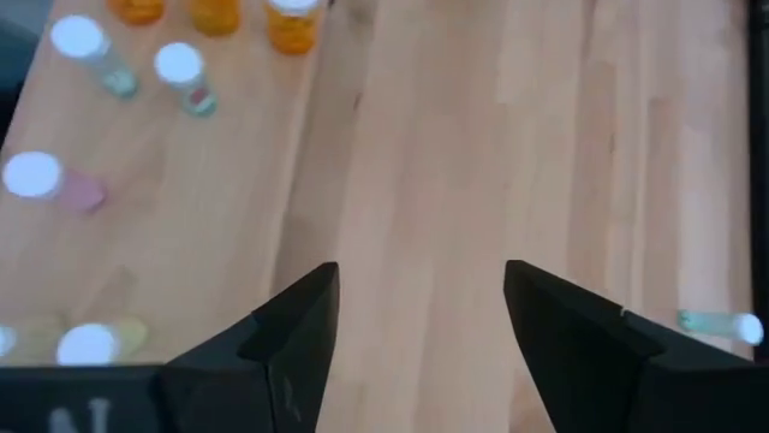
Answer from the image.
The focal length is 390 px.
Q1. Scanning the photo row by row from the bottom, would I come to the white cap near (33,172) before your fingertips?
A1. No.

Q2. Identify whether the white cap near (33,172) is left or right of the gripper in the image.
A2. Left.

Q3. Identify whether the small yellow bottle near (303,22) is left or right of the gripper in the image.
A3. Left.

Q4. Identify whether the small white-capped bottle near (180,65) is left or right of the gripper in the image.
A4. Left.

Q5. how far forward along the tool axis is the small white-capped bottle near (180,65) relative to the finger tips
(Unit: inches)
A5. Around 6.4 in forward.

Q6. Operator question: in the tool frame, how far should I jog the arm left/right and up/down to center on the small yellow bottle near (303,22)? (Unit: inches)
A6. Move 2.8 in left and 3.4 in up.

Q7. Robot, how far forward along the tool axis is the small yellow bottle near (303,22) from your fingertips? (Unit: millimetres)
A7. Around 218 mm forward.

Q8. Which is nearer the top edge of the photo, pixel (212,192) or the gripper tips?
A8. Pixel (212,192) is nearer the top of the photo than the gripper tips.

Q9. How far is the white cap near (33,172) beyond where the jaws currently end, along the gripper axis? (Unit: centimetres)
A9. Looks like 11.3 cm.

